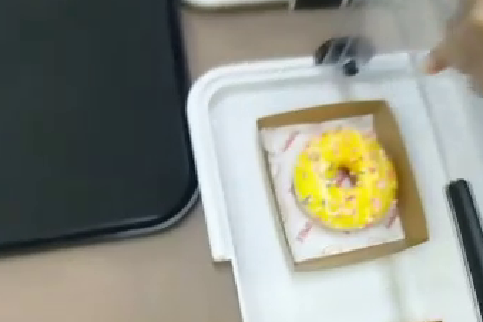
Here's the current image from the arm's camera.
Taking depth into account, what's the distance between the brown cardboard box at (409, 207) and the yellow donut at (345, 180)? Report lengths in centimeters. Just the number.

6.5

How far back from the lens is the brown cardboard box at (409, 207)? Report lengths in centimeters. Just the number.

46.6

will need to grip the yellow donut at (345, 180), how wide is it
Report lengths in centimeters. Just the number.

9.2

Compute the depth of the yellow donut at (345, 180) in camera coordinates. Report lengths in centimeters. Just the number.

46.2

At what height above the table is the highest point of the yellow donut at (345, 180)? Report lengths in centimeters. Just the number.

4.3

